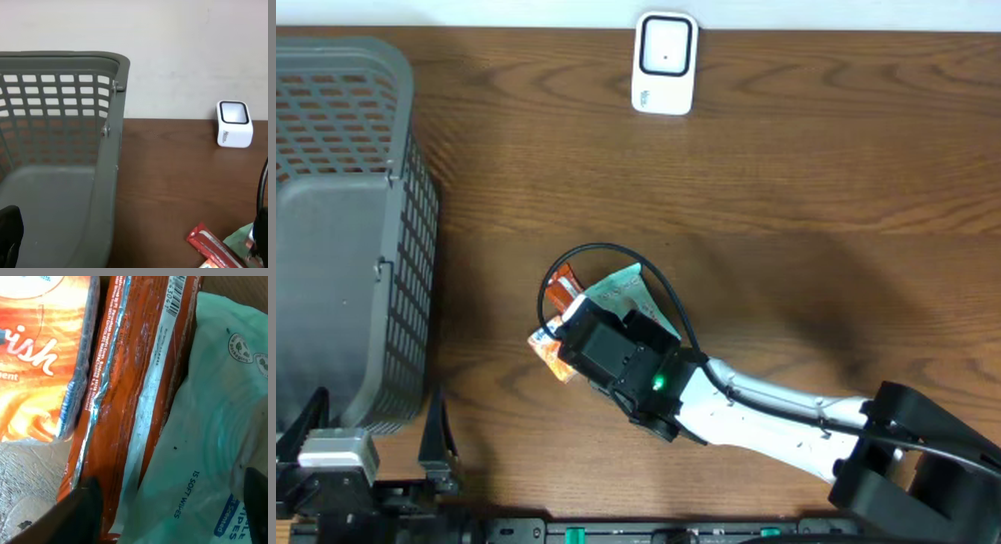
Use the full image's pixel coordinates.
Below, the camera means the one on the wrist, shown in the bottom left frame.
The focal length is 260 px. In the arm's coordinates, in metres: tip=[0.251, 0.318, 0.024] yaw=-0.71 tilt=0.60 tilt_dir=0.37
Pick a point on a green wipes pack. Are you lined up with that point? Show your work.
Green wipes pack: at (232, 426)
Going straight down, the gripper lands at: (163, 493)
Error right in the image ≈ 0.027 m
Error up in the image ≈ 0.026 m
Image right, in the arm's axes = (cos(yaw), sin(yaw)) = (cos(-0.71), sin(-0.71)) = (0.758, -0.652)
Image up, in the arm's axes = (-sin(yaw), cos(yaw)) = (0.652, 0.758)
Move = error right × image right + error up × image up = 0.027 × (0.758, -0.652) + 0.026 × (0.652, 0.758) = (0.037, 0.002) m
Target = tip + move = (0.251, 0.318) + (0.037, 0.002) = (0.288, 0.320) m
Length of the move = √(0.037² + 0.002²) = 0.037 m
Lined up (within 0.02 m)? 0.037 ≥ 0.02, so no
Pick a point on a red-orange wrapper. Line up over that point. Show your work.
Red-orange wrapper: at (145, 348)
Going straight down, the gripper lands at: (163, 493)
Error right in the image ≈ -0.009 m
Error up in the image ≈ 0.056 m
Image right, in the arm's axes = (cos(yaw), sin(yaw)) = (cos(-0.71), sin(-0.71)) = (0.758, -0.652)
Image up, in the arm's axes = (-sin(yaw), cos(yaw)) = (0.652, 0.758)
Move = error right × image right + error up × image up = -0.009 × (0.758, -0.652) + 0.056 × (0.652, 0.758) = (0.030, 0.048) m
Target = tip + move = (0.251, 0.318) + (0.030, 0.048) = (0.281, 0.366) m
Length of the move = √(0.030² + 0.048²) = 0.057 m
Lined up to begin with (within 0.02 m)? 0.057 ≥ 0.02, so no
